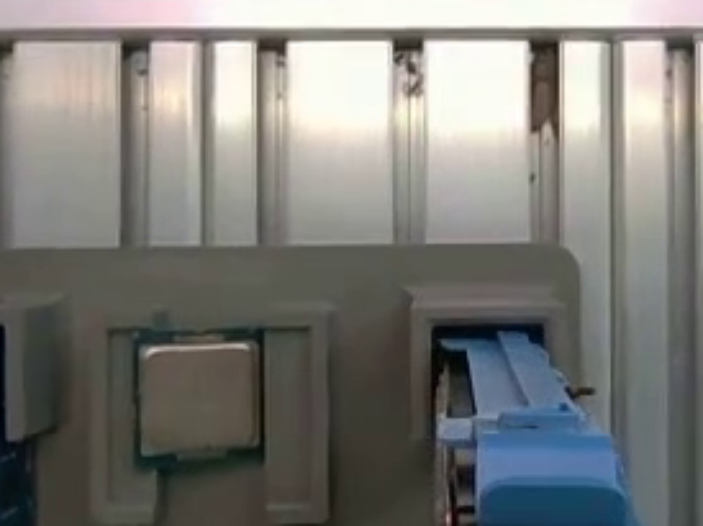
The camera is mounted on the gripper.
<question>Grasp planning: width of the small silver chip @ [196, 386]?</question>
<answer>A gripper closing on the small silver chip @ [196, 386] needs an opening of about 0.032 m.</answer>
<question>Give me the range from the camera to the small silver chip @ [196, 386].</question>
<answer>Along the camera's viewing axis, the small silver chip @ [196, 386] is 0.278 m out.</answer>
